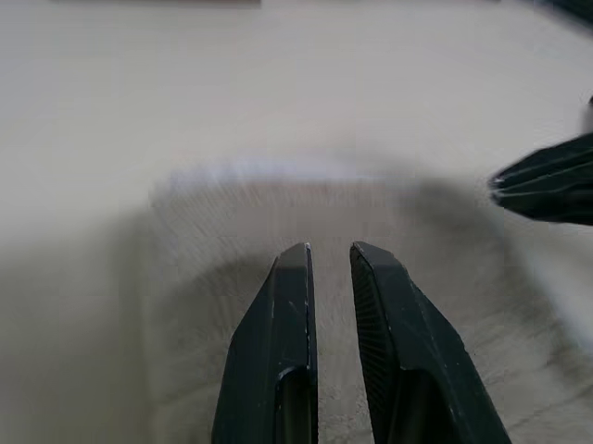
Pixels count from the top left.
Operator: Depth-wise, which is further back, point (257, 371) or point (396, 237)?
Robot: Point (396, 237).
Operator: Give the depth of the towel at (279, 213) relative to the camera. I need it in mm.
Robot: 183 mm.
Operator: please estimate depth for point (355, 283)
I need it in mm.
Robot: 90 mm.
Operator: From where the camera stands, is point (308, 200) or point (464, 351) closer?
Robot: Point (464, 351).
Operator: How far off is point (533, 211) from whoever took this picture (mm)?
Robot: 145 mm.
